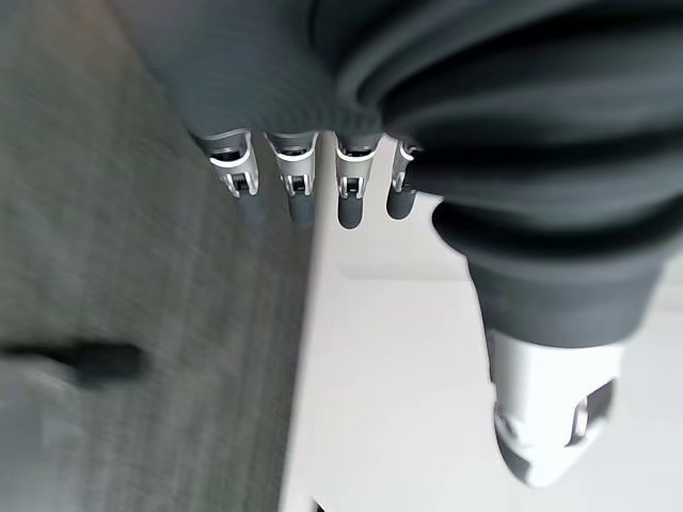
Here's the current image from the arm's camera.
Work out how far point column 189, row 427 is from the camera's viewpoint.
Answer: It's about 23.3 inches away.
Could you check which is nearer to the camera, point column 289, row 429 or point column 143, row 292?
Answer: Point column 143, row 292, I think.
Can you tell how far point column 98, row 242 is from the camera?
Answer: Maybe 19.7 inches.
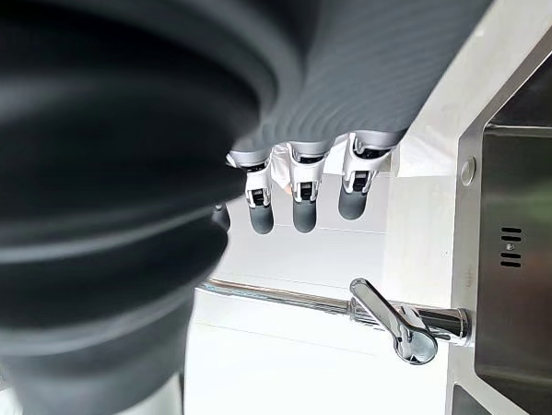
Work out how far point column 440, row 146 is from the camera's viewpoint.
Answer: It's about 23.3 inches away.
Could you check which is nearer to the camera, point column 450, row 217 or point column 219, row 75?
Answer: Point column 219, row 75, I think.
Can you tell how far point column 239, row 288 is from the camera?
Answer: Maybe 16.2 inches.
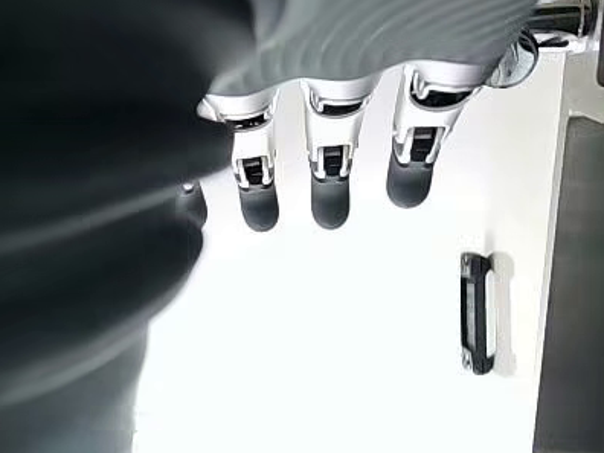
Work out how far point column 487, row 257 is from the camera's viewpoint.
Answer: It's about 31.9 inches away.
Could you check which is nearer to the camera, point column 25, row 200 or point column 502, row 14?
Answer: Point column 25, row 200, I think.
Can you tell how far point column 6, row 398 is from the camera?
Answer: Maybe 2.5 inches.
